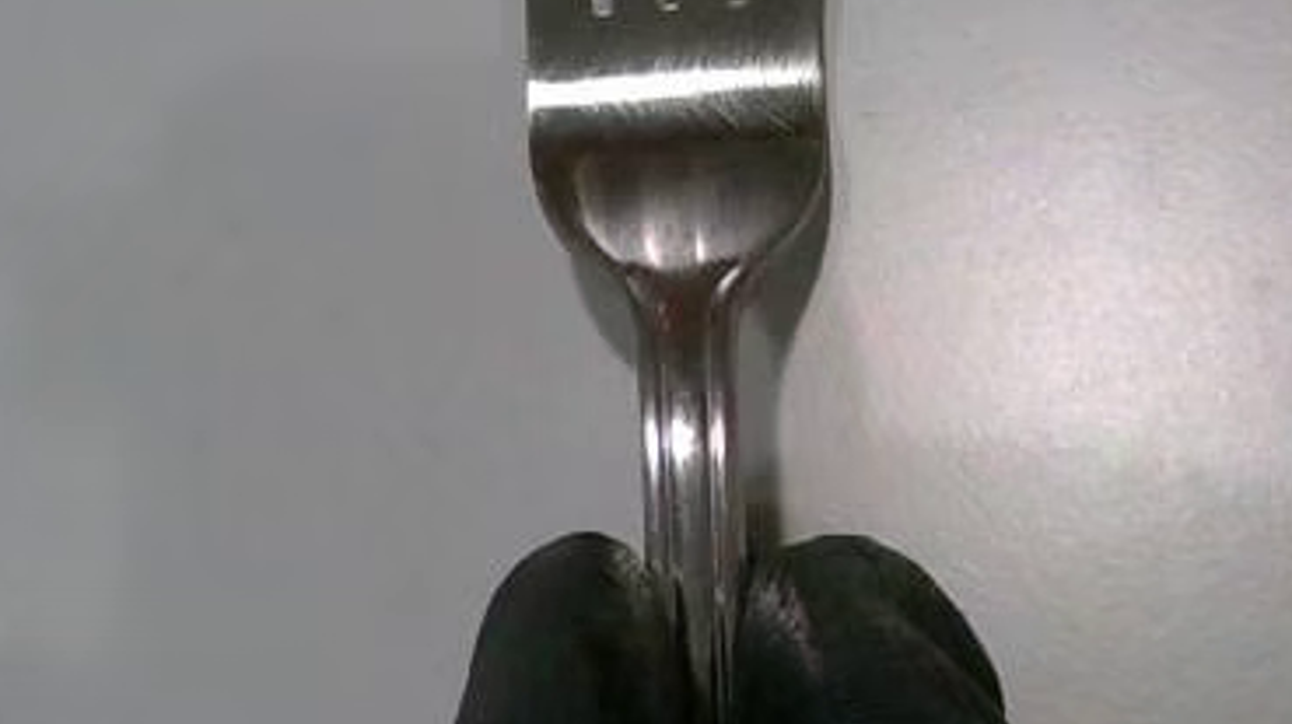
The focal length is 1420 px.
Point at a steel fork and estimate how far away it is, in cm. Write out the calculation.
Pixel: (674, 82)
Edge pixels: (544, 204), (814, 204)
Size in the image = 814 - 544 = 270 px
True size ≈ 2.0 cm
Distance = focal length · true size / size in the image = 1420 · 2.0 / 270 = 10.5 cm
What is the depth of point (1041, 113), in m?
0.115
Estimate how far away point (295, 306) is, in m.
0.127
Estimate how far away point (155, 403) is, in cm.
12.9
